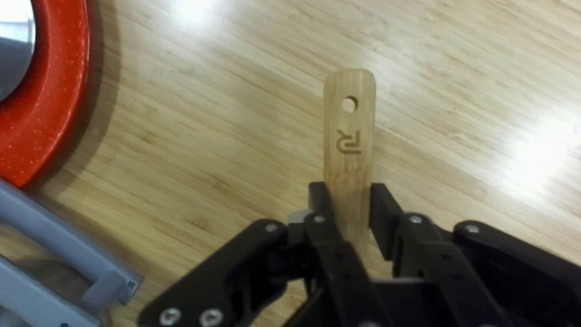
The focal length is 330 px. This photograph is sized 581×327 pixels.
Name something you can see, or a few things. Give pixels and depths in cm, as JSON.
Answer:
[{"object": "spatula", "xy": [348, 155], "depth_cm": 15.8}]

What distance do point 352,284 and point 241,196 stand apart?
161 millimetres

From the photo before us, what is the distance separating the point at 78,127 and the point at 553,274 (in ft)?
0.891

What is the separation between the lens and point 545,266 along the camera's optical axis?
9.9 centimetres

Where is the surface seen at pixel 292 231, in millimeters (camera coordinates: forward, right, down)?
(127, 1, 25)

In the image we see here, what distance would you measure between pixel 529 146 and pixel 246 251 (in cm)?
22.4

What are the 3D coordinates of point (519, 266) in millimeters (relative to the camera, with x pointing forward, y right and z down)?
(102, 70, 31)

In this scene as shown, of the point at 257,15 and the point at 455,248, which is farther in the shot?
the point at 257,15

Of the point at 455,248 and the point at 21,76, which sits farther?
the point at 21,76

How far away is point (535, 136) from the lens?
0.758 ft

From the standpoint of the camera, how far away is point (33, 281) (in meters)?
0.169

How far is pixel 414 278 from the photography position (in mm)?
105

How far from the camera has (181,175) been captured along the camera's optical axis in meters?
0.238

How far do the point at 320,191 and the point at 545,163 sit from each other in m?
0.182

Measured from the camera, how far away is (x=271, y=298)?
11.8 cm

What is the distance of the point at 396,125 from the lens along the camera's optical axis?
9.05 inches

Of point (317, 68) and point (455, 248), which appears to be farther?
point (317, 68)

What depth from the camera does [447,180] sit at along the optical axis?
0.233 meters
